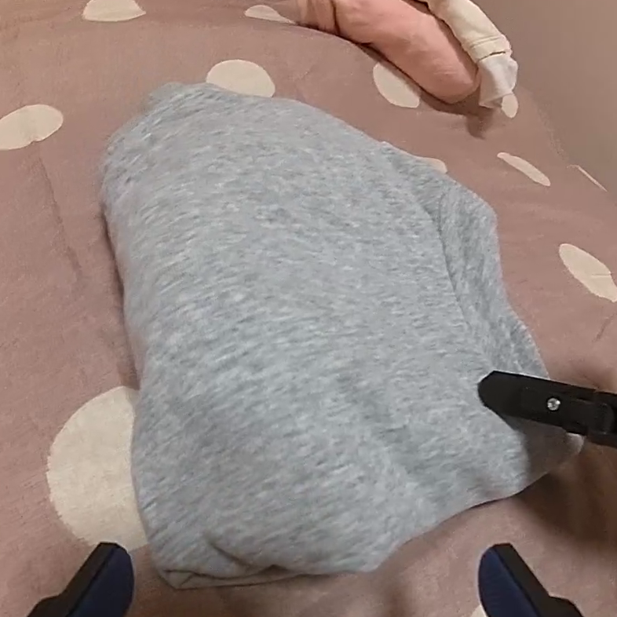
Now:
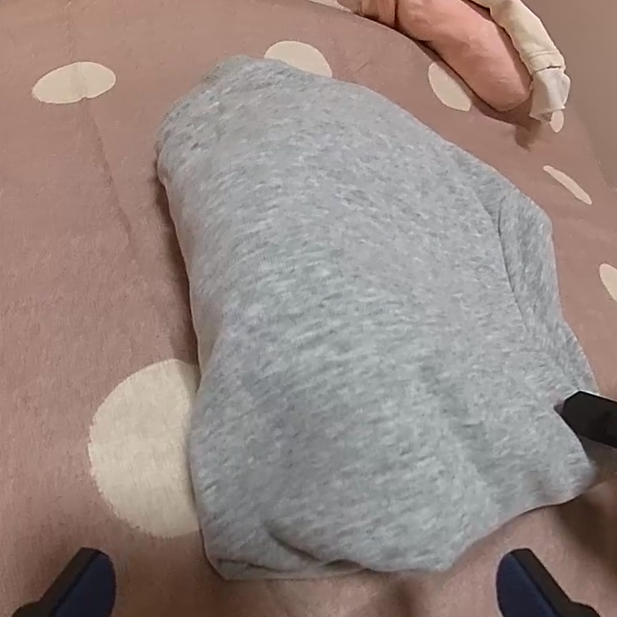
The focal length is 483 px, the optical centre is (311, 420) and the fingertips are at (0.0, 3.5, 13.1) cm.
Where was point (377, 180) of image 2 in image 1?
[302, 196]
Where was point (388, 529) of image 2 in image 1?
[310, 534]
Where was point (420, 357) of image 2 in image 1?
[336, 369]
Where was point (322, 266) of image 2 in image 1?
[236, 291]
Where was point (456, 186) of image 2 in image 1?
[390, 190]
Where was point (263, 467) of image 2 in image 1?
[196, 483]
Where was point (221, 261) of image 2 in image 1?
[145, 294]
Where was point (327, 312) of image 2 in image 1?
[240, 335]
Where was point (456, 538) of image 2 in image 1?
[381, 539]
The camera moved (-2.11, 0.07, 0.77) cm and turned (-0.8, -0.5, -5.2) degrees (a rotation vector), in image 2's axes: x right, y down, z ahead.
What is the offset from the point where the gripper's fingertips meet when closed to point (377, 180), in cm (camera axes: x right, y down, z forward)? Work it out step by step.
In image 1: (302, 196)
Lens distortion: too large to triangulate
Depth by eye: about 17.6 cm
Right of the camera: about 2.7 cm
Down from the camera: about -9.6 cm
Offset = (right, down, depth) - fingertips = (2.7, -9.6, 17.6) - (0.0, 3.5, 13.1) = (2.7, -13.1, 4.5) cm
Between the fingers? no
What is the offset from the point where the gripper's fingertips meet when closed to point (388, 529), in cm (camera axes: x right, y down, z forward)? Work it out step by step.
In image 1: (310, 534)
Lens distortion: small
With the camera's turn undone = (310, 534) rotated by (0.8, 0.5, 5.2) degrees = (304, 527)
Parallax in x = 304 - 388 = -84 px
Pixels from centre = 304 - 311 = -7 px
Depth = (focal length * move right - pixels from centre * move ahead) / parallax = (483 * (-2.11) - (-7) * 0.77) / (-84) = (-1019.13 - (-5.39)) / (-84) = -1013.74 / (-84) = 12.1 cm
Right of the camera = (x - centre x) * depth / focal length = (388 - 311) * 12.1 / 483 = 1.9 cm
Down from the camera = (y - centre y) * depth / focal length = (529 - 420) * 12.1 / 483 = 2.7 cm
Offset = (right, down, depth) - fingertips = (1.9, 2.7, 12.1) - (0.0, 3.5, 13.1) = (1.9, -0.8, -1.0) cm
Between the fingers? yes
